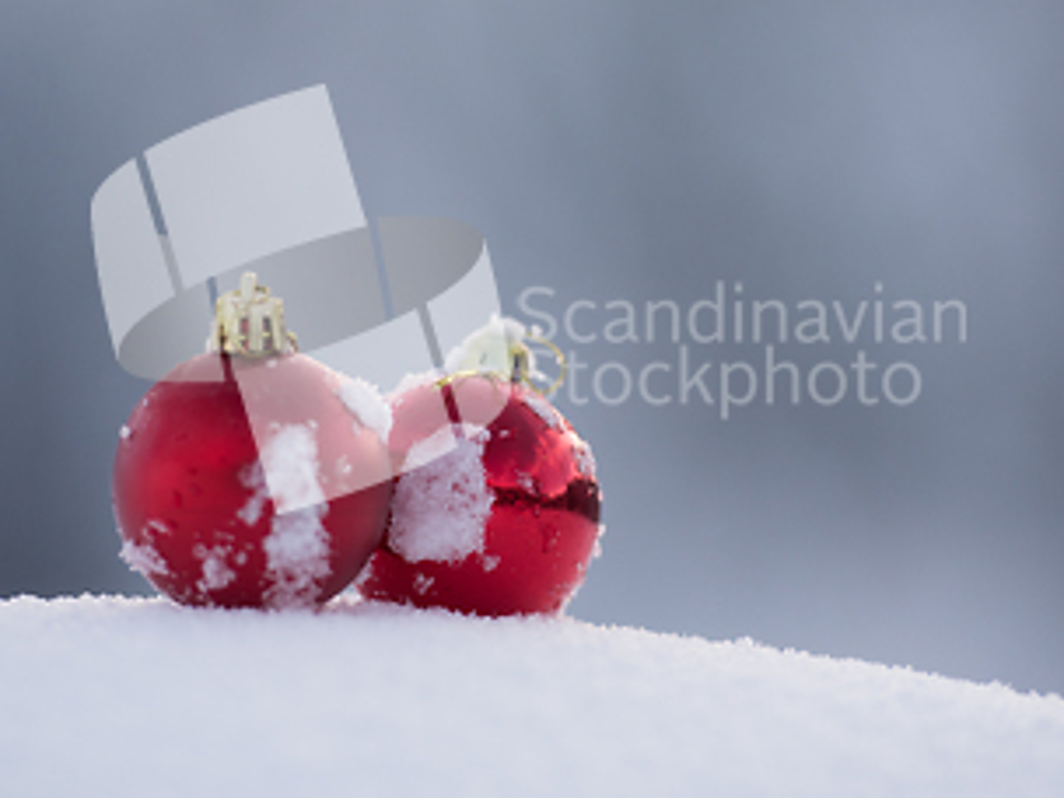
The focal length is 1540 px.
The red christmas ball at (253, 481) is at a depth of 33 centimeters.
The distance between the lens and point (306, 456) is 33 centimeters.
The Euclidean distance from point (306, 456) to point (470, 502) measures 4 centimeters.
